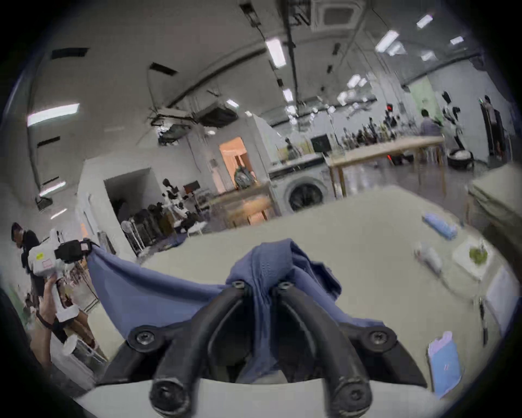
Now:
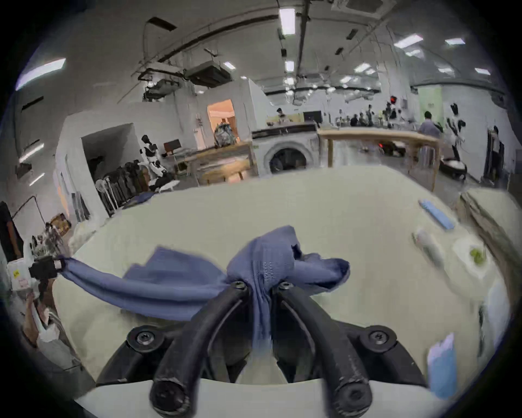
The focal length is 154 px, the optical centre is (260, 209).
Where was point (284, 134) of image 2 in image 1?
[298, 170]
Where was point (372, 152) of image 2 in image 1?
[382, 166]
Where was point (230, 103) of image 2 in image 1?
[240, 140]
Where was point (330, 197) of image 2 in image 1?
[345, 228]
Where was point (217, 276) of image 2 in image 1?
hidden
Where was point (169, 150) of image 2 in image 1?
[189, 191]
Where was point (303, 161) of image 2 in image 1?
[319, 193]
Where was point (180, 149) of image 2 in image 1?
[200, 190]
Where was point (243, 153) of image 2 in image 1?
[262, 191]
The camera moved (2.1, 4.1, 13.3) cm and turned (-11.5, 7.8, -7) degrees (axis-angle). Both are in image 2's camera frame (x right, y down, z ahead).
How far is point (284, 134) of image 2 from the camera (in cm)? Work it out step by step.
Match in image 1: (298, 170)
Lens distortion: too large to triangulate
Depth by eye ≈ 123.5 cm
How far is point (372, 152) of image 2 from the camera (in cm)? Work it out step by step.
Match in image 1: (382, 166)
Lens distortion: too large to triangulate
Depth by eye ≈ 336.6 cm
